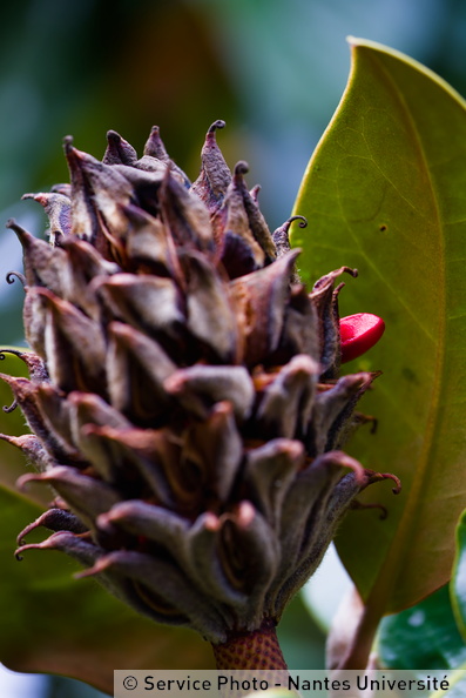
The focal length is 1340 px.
width of the pointed brown spike at (163, 590) in millimeters?
7 millimeters
Give me the depth of the red seed. Report lengths in millimeters.
204 millimeters
Along the viewing direction, how far away is the pointed brown spike at (163, 590) in millimeters?
178 millimeters
What's the camera's distance to the plant stem at (251, 650) in millimeters?
187 millimeters
